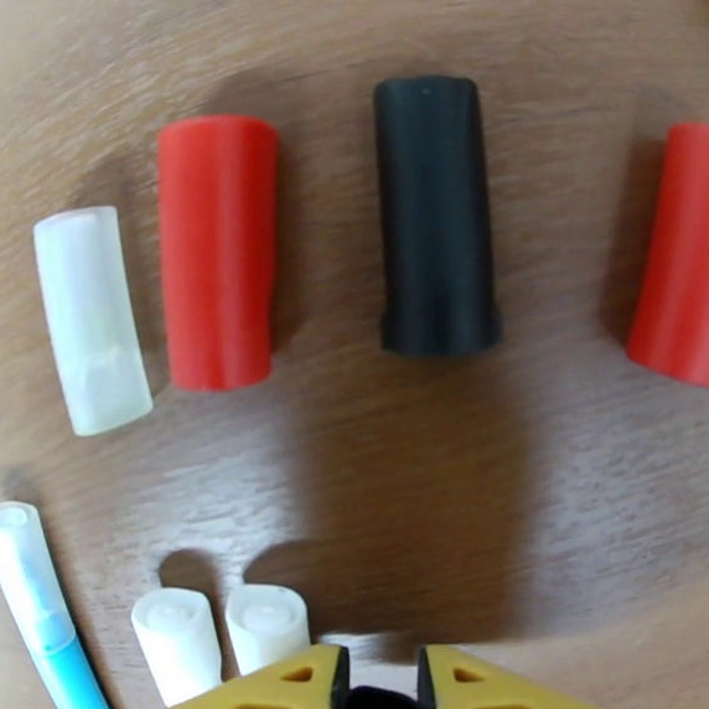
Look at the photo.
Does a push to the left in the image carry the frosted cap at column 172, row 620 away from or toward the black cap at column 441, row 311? away from
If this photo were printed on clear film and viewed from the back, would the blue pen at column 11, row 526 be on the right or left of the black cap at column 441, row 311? right
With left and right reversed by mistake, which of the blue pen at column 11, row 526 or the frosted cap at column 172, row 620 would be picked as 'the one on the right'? the blue pen
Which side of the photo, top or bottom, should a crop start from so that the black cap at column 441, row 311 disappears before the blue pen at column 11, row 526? top
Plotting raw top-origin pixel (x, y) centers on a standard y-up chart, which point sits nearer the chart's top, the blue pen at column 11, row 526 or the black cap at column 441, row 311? the blue pen
